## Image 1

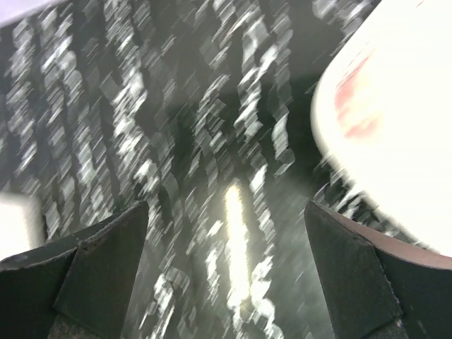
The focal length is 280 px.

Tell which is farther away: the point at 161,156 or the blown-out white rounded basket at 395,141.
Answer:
The point at 161,156
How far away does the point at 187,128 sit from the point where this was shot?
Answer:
0.413 m
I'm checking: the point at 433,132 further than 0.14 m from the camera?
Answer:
Yes
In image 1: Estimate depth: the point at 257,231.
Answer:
0.386 m
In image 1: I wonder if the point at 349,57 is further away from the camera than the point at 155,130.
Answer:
No
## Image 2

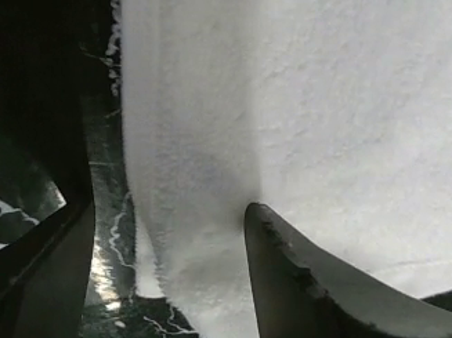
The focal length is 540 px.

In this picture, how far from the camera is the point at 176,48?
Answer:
0.118 m
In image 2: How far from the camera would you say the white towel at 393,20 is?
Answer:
0.125 m
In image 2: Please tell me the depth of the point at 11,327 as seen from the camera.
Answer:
0.080 m
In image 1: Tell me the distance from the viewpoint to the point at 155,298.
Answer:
0.459 m
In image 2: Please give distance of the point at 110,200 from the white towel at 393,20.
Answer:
0.085 m
